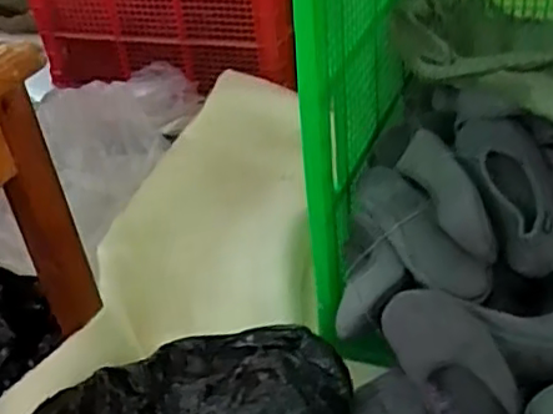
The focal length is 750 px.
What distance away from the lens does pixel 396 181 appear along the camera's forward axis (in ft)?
3.317

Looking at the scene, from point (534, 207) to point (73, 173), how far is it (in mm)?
882

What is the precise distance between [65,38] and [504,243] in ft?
4.377

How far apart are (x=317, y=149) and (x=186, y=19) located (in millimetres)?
802

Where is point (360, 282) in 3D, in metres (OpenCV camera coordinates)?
(0.102, 0.092, 0.918)

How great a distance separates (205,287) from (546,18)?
725 millimetres

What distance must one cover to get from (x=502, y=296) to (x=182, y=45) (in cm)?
92.2

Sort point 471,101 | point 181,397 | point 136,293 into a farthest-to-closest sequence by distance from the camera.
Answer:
point 136,293 → point 471,101 → point 181,397

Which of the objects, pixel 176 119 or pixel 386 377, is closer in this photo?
pixel 386 377

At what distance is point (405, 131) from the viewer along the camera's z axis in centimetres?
108.3

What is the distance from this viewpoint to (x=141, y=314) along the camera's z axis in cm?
116.0

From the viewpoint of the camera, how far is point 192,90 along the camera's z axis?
163.2 cm

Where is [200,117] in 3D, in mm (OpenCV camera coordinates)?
(-157, -184, 1547)

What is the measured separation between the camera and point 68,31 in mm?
1806

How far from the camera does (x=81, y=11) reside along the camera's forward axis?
170.8 cm

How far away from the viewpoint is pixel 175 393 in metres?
0.833

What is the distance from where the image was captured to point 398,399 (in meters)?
0.868

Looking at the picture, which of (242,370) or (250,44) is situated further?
(250,44)

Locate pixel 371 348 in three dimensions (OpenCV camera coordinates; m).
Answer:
(0.141, 0.212, 1.126)

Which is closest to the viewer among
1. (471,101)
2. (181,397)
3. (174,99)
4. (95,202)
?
(181,397)

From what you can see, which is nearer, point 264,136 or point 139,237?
point 139,237

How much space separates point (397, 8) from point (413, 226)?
0.353 meters

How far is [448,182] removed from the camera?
871 millimetres
